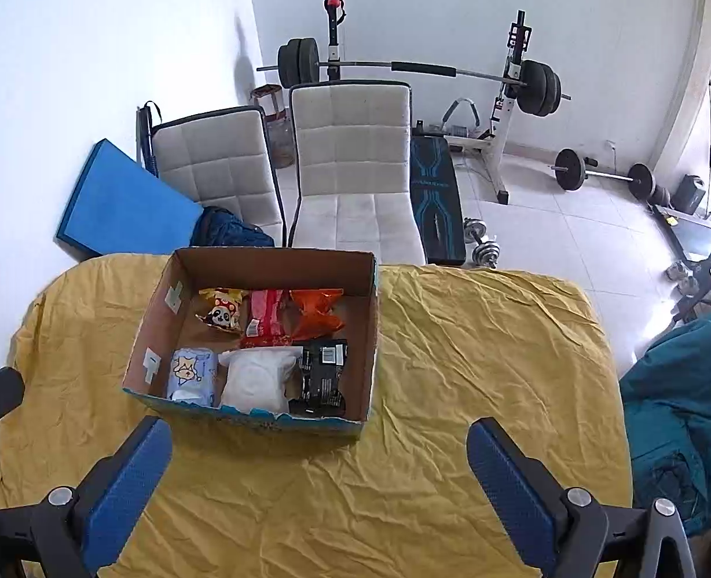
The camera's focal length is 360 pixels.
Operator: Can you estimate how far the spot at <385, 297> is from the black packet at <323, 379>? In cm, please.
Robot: Somewhere around 18.4cm.
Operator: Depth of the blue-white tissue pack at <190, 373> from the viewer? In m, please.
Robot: 0.470m from the camera.
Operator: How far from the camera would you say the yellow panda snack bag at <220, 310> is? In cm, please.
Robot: Looks like 52.1cm.
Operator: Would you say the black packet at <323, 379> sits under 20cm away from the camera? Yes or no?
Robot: No.
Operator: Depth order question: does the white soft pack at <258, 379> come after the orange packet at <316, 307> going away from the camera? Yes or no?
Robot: No.
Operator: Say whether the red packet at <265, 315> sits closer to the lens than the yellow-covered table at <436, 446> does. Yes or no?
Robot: No.
